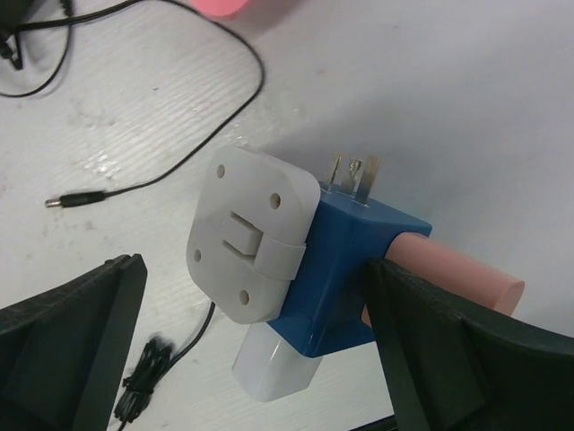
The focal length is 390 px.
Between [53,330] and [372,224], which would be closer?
[53,330]

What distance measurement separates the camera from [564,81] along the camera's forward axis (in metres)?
0.227

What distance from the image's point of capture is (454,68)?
224 mm

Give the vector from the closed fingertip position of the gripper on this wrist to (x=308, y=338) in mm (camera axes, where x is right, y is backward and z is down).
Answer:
(22, -2, 29)

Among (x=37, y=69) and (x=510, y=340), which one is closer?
(x=510, y=340)

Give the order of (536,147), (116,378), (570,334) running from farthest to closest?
(570,334) > (536,147) > (116,378)

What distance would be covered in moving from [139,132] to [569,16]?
0.814 feet

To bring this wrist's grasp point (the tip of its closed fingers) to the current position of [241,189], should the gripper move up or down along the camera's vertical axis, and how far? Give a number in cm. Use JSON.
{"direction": "up", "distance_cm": 2.8}

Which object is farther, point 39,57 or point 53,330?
point 39,57

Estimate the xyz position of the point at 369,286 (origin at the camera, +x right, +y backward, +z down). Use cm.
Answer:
(3.0, -14.5, 2.6)

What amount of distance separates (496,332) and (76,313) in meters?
0.093

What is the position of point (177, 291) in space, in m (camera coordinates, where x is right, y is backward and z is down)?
(-0.072, -0.251, 0.050)

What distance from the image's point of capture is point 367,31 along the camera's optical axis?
0.715 ft

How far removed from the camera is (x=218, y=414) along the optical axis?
0.273 metres

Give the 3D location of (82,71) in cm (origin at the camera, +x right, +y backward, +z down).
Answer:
(-11.9, -21.7, -8.4)

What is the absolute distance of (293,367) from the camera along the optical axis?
186 millimetres

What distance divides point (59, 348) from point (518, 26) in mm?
261

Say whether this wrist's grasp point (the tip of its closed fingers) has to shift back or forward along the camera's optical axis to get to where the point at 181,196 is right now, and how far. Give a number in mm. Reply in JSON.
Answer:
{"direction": "forward", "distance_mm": 87}

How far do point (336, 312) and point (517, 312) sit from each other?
0.169 metres

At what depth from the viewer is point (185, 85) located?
0.726ft

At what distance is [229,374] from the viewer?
26.6 centimetres

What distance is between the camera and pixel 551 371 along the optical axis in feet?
0.189

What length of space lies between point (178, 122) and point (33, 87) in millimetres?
89

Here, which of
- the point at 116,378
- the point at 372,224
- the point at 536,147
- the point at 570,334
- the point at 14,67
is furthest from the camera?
the point at 570,334

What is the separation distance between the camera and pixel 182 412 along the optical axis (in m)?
0.272

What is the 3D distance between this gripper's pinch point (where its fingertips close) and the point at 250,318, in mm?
24

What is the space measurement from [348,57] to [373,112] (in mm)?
34
